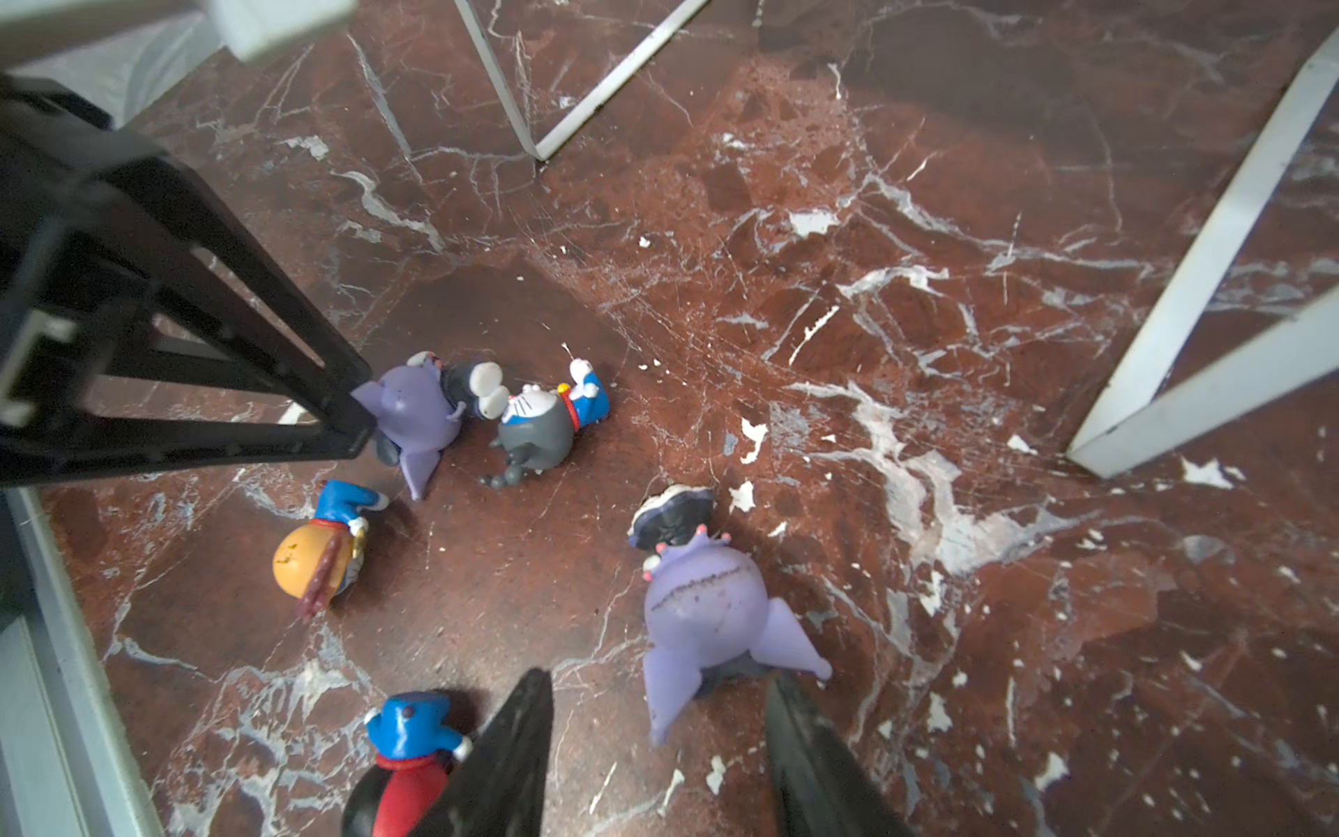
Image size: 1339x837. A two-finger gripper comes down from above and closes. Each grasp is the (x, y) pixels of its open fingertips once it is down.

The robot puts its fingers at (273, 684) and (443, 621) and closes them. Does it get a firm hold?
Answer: No

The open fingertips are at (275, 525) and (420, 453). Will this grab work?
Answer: No

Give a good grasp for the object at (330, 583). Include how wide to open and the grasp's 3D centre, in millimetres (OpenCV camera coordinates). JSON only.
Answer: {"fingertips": [[299, 518], [425, 571]], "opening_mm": 69, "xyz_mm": [-119, 46, 192]}

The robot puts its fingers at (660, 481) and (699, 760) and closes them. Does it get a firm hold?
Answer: Yes

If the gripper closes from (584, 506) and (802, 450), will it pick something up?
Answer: No

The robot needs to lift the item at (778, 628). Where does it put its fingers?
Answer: [[623, 635], [795, 564]]

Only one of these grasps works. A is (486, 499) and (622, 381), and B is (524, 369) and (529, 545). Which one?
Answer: A

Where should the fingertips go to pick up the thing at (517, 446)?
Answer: [[478, 504], [621, 368]]

